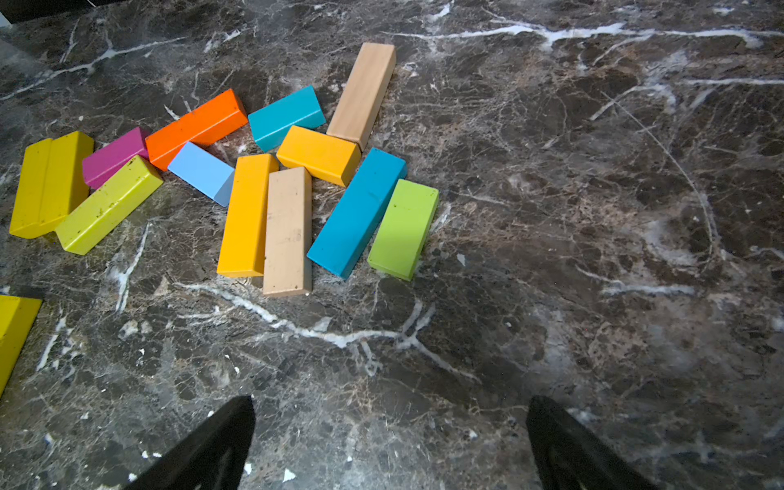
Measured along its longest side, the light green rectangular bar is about 6 cm.
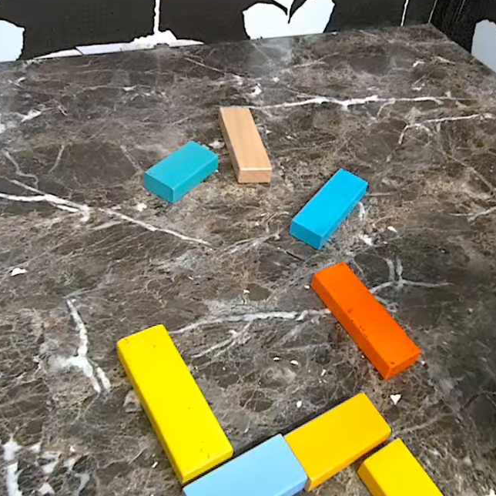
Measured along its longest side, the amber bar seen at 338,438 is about 6 cm.
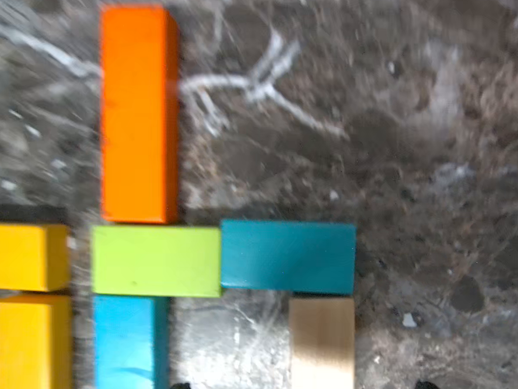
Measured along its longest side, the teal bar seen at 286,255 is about 6 cm.
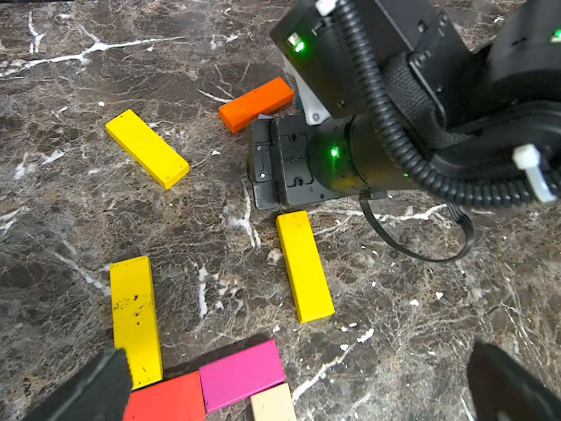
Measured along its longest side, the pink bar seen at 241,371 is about 6 cm.
